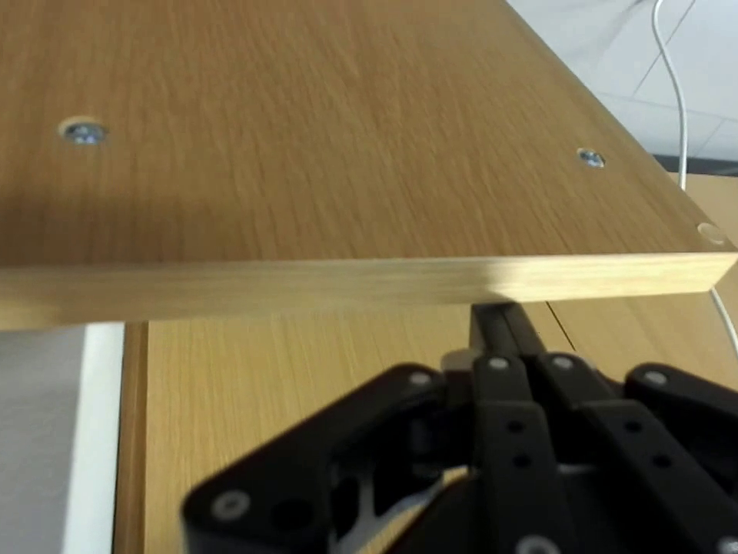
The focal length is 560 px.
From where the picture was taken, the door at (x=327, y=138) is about 17 centimeters away.
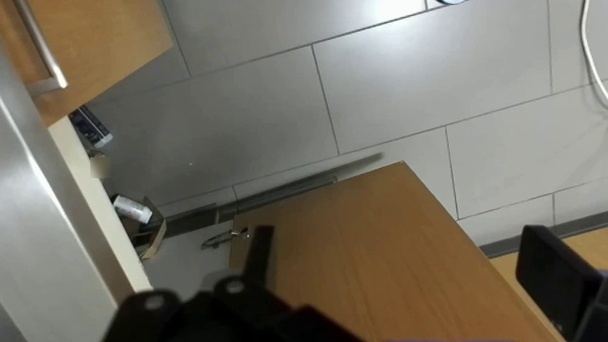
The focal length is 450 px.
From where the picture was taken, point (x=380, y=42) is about 114 centimeters away.
